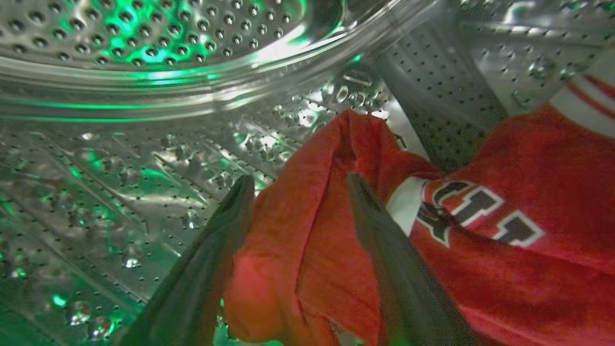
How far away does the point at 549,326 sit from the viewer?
0.297 ft

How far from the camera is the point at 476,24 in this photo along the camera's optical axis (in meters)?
0.187

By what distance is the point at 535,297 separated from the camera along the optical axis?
97 mm

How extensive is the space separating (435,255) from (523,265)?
0.038 metres

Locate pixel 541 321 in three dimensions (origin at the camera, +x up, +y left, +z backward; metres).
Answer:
(-0.064, -0.099, -0.093)

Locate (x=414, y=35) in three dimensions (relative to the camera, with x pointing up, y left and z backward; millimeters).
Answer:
(119, -98, -211)

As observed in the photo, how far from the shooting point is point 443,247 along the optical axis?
127mm

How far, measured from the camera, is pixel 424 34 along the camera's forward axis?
0.206m

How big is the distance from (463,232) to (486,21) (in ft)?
0.576

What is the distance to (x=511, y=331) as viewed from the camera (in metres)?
0.098

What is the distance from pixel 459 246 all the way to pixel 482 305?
27mm

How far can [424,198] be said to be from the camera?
140 mm

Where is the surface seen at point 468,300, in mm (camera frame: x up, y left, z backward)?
(-64, -79, -112)

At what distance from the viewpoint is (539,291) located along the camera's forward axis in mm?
97

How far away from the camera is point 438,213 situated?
13.3 centimetres
